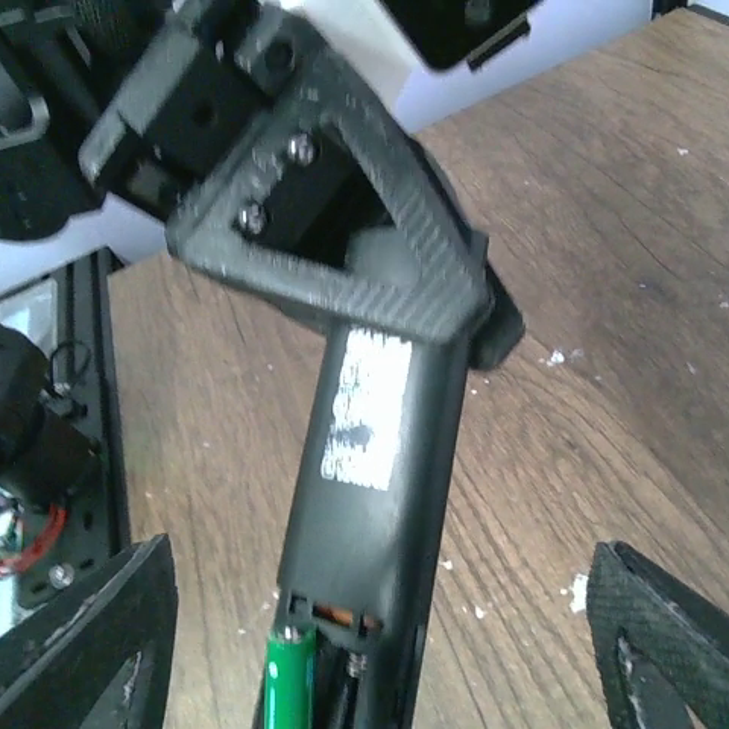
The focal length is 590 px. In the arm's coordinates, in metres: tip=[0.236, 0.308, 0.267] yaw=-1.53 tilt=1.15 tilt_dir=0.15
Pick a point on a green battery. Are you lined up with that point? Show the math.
Green battery: at (292, 649)
Going straight down, the gripper lands at: (442, 639)
Error right in the image ≈ -0.029 m
Error up in the image ≈ -0.003 m
Image right, in the arm's axes = (cos(yaw), sin(yaw)) = (cos(-1.53), sin(-1.53)) = (0.041, -0.999)
Image up, in the arm's axes = (-sin(yaw), cos(yaw)) = (0.999, 0.041)
Move = error right × image right + error up × image up = -0.029 × (0.041, -0.999) + (-0.003) × (0.999, 0.041) = (-0.004, 0.029) m
Goal = tip + move = (0.236, 0.308) + (-0.004, 0.029) = (0.232, 0.337) m
Distance to move = √((-0.004)² + 0.029²) = 0.029 m
Lined up (within 0.02 m)? 0.029 ≥ 0.02, so no
